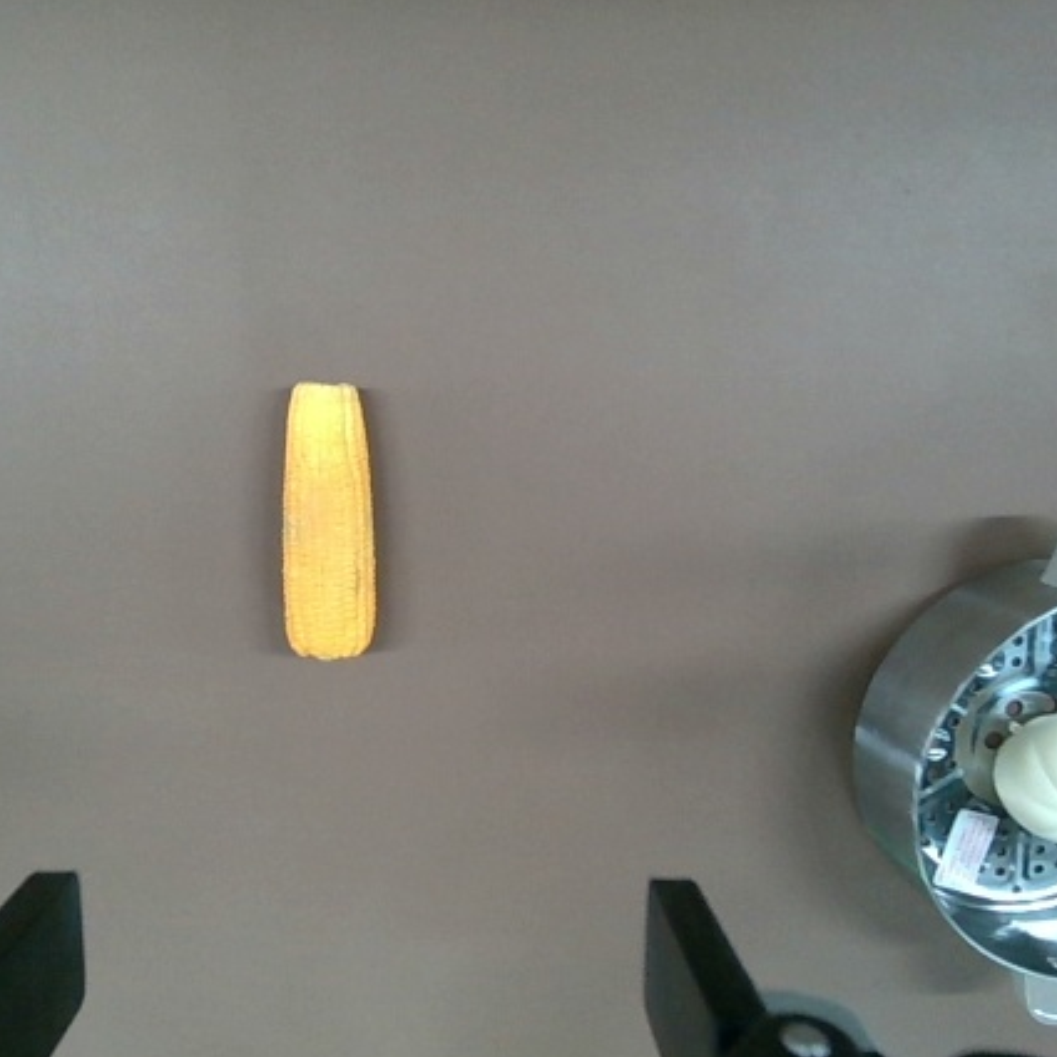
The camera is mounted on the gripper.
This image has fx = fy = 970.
### Does the corn at (327, 516) stay within the width that fits between gripper fingers opened to 20 millimetres?
no

### which direction does the corn at (327, 516) have to move sideways to be centered in the pic?
right

